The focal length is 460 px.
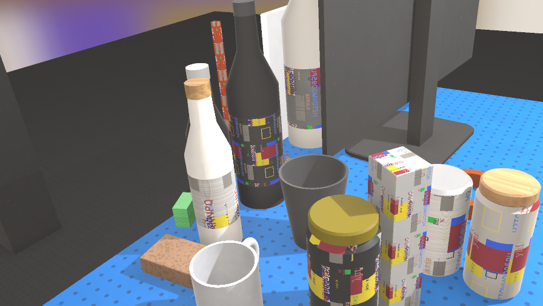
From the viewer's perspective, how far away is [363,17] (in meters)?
0.615

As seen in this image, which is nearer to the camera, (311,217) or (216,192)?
(311,217)

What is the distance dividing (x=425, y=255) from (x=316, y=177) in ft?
0.572

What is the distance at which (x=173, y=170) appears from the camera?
2.499 m

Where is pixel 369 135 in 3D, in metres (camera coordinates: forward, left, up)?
(0.873, -0.187, 0.033)

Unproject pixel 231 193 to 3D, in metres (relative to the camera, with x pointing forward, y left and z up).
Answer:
(0.589, 0.052, -0.052)

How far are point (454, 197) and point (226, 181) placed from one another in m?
0.267

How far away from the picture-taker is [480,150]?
811 millimetres

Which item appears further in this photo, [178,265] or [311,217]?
[178,265]

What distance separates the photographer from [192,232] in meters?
0.662

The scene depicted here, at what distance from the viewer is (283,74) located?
236.9 cm

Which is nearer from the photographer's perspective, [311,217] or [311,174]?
[311,217]

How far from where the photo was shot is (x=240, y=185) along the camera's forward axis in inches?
27.61

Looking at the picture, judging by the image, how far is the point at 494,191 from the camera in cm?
45.5

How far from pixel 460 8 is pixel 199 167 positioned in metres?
0.620

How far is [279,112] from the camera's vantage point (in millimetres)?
654

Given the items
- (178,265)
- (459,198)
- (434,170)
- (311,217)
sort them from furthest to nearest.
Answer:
(178,265), (434,170), (459,198), (311,217)

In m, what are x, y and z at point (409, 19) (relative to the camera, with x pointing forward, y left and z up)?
(0.721, -0.217, 0.209)

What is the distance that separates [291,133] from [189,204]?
0.283 meters

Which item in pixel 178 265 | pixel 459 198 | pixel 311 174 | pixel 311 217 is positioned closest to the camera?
pixel 311 217

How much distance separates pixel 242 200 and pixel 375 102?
0.840ft

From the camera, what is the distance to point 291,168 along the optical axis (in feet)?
2.017

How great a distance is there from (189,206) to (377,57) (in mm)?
351
